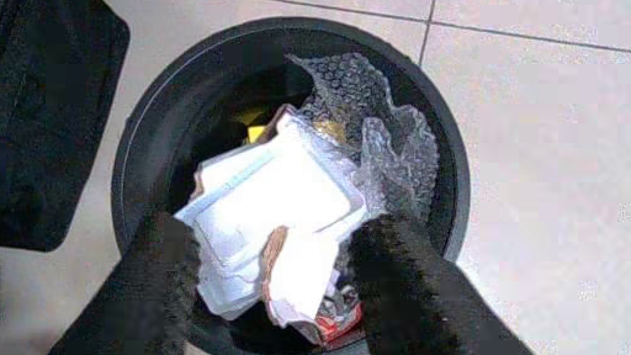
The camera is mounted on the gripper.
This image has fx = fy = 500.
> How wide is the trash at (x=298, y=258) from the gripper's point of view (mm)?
49 millimeters
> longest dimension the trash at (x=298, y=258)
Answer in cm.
7.2 centimeters
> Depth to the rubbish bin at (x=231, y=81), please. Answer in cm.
43.0 centimeters
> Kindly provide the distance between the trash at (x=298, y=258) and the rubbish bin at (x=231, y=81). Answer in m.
0.164 meters
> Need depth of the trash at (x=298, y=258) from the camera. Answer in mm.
379 millimeters
